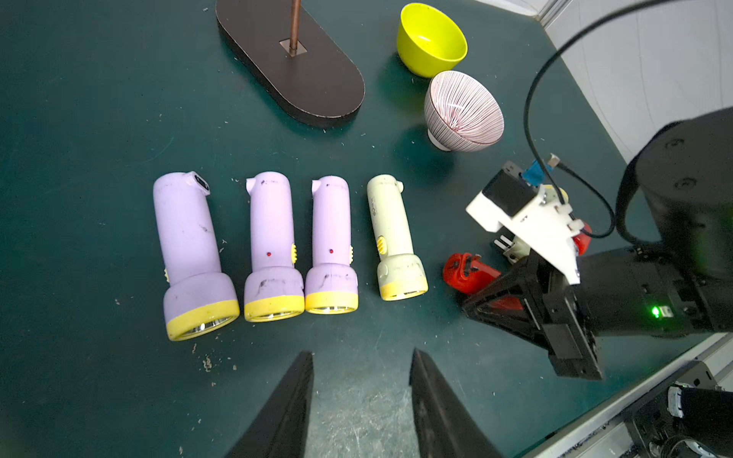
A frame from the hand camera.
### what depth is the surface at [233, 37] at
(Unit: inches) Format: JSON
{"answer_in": 11.5}

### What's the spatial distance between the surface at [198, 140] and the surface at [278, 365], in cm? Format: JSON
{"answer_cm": 21.3}

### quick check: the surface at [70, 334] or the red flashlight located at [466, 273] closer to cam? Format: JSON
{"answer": "surface at [70, 334]"}

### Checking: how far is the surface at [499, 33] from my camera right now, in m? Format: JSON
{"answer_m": 0.557}

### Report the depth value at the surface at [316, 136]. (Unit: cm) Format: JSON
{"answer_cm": 30.3}

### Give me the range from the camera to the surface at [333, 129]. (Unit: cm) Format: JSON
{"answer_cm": 31.5}

